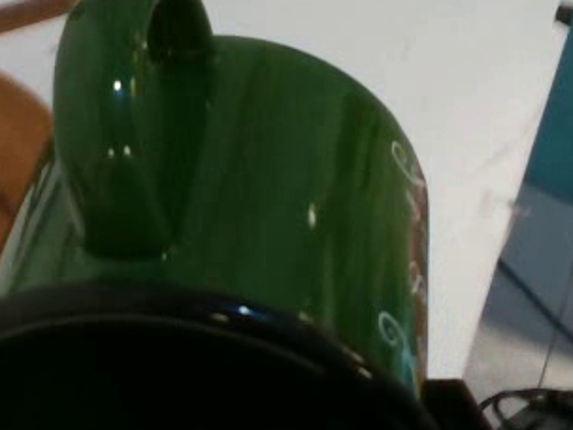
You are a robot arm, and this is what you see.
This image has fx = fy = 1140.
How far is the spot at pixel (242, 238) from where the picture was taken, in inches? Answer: 6.1 in
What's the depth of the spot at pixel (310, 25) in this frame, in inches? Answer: 23.4 in
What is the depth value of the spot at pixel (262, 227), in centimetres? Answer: 15.7 cm
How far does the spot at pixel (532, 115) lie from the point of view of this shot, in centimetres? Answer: 59.1 cm
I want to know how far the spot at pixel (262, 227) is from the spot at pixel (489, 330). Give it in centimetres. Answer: 103.3 cm
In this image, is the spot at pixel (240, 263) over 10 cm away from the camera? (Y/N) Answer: Y
